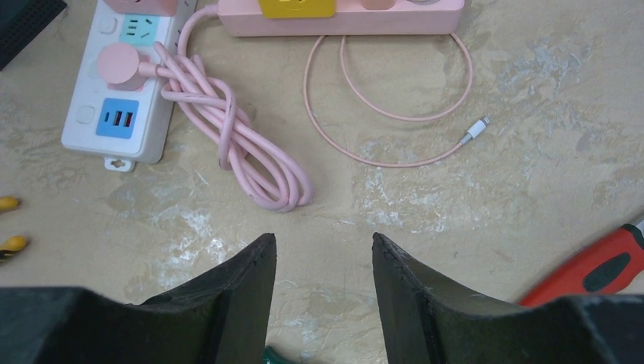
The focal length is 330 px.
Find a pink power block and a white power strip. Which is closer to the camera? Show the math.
Pink power block: at (430, 17), depth ≈ 25.5 cm
White power strip: at (117, 123), depth ≈ 28.0 cm
Comparison: 25.5 < 28.0
Closer: pink power block
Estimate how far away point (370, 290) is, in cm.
26.3
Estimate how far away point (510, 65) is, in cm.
27.5
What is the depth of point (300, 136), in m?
0.288
